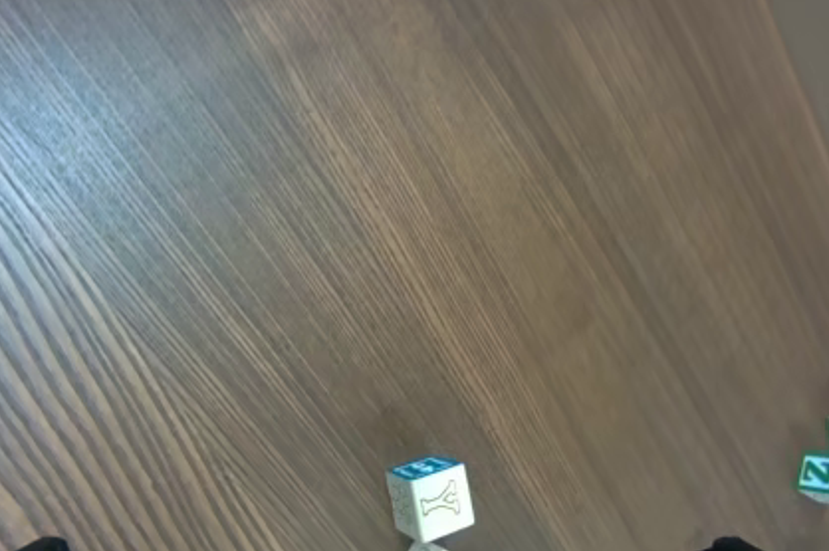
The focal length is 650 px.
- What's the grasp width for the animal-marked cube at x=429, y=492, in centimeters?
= 3.7
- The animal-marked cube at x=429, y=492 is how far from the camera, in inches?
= 11.7
